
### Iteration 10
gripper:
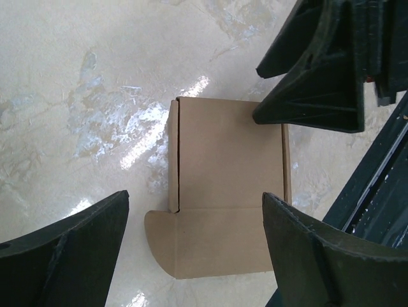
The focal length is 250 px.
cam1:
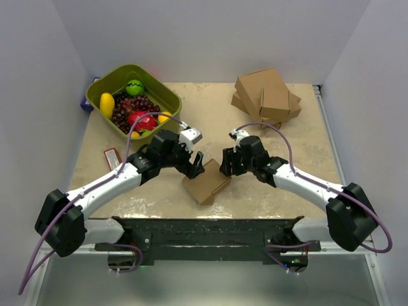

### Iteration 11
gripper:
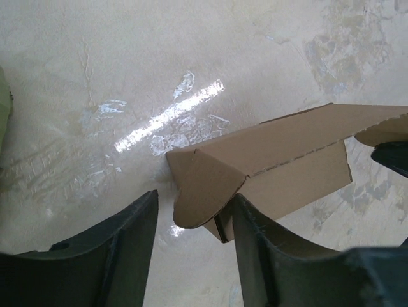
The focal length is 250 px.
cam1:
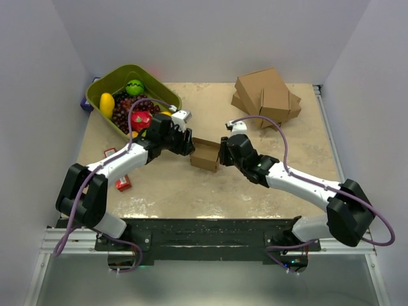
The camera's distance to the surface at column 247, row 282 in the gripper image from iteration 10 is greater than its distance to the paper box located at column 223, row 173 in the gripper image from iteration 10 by 6 centimetres.
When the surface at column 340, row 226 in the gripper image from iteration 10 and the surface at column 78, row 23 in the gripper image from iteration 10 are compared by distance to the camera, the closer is the surface at column 78, row 23 in the gripper image from iteration 10.
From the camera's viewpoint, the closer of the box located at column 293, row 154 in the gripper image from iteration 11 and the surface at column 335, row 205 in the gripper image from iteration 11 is the box located at column 293, row 154 in the gripper image from iteration 11.
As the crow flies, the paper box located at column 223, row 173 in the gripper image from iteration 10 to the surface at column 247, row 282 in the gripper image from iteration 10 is 14 centimetres.
